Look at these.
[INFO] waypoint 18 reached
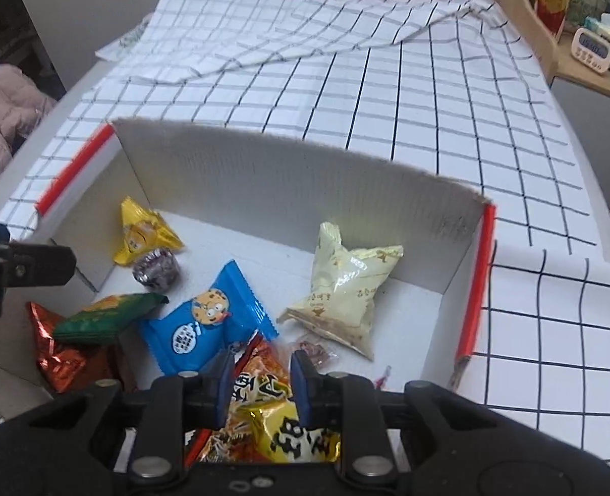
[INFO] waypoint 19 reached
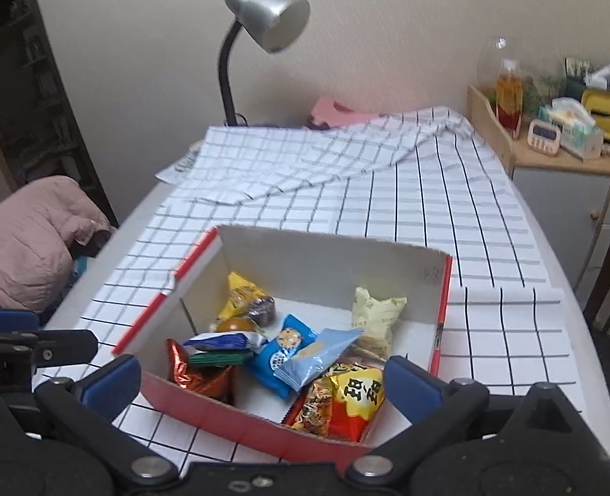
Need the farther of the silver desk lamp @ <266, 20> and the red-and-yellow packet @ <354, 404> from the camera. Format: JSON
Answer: {"value": "silver desk lamp"}
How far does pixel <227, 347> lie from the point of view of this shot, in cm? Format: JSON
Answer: {"value_cm": 34.5}
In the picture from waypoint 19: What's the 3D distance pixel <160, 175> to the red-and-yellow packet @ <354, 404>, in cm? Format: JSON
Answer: {"value_cm": 75.8}
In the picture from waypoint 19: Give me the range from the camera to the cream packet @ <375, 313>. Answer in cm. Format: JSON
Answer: {"value_cm": 39.1}
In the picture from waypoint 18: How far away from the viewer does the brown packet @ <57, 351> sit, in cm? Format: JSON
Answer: {"value_cm": 20.2}
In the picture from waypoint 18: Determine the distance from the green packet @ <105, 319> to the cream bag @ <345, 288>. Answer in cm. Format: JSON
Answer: {"value_cm": 15.2}
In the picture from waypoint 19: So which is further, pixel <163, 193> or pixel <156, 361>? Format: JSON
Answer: {"value": "pixel <163, 193>"}
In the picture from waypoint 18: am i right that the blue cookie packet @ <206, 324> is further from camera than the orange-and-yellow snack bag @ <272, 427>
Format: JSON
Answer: {"value": true}
